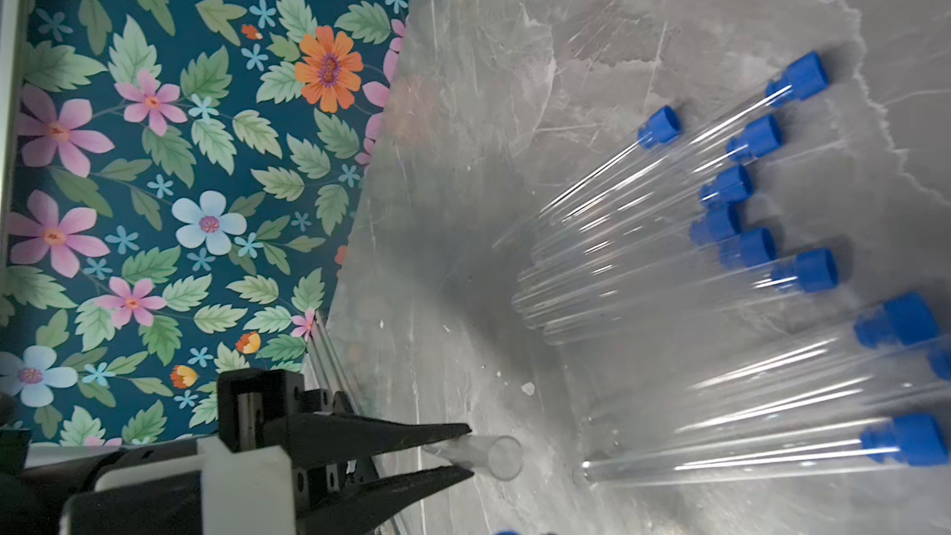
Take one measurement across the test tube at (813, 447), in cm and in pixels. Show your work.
Actual size ≈ 15.4 cm
Opposite edges: (580, 464), (944, 439)
Size in pixels = √((944 − 580)² + (464 − 439)²) = 365 px
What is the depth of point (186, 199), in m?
0.606
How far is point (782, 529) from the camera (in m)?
0.171
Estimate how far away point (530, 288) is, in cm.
31.3
